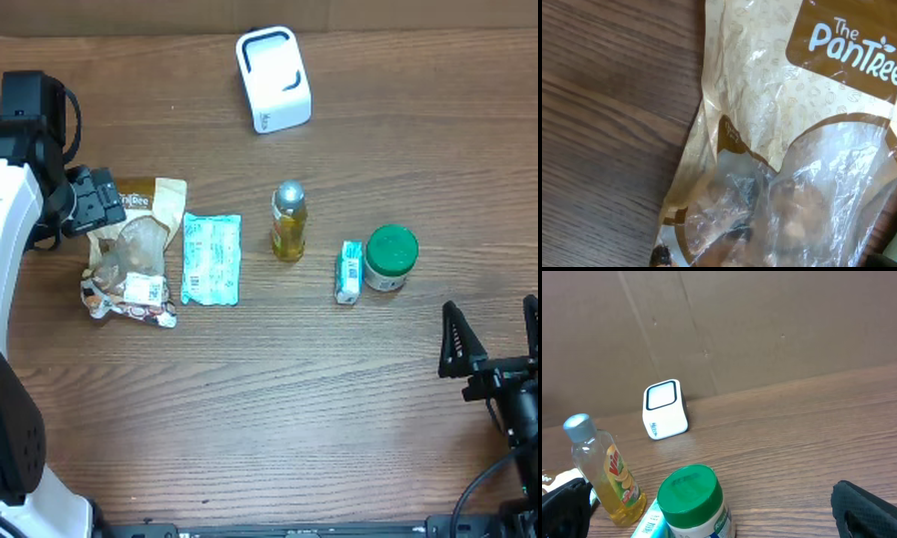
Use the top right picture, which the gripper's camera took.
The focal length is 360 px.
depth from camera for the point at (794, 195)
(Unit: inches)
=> 7.2 in, roughly.
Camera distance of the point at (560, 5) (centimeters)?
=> 19.3 cm from the camera.
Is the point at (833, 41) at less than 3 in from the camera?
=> no
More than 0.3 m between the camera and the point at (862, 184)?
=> no
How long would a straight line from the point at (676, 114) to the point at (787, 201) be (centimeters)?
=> About 7.8 cm apart.
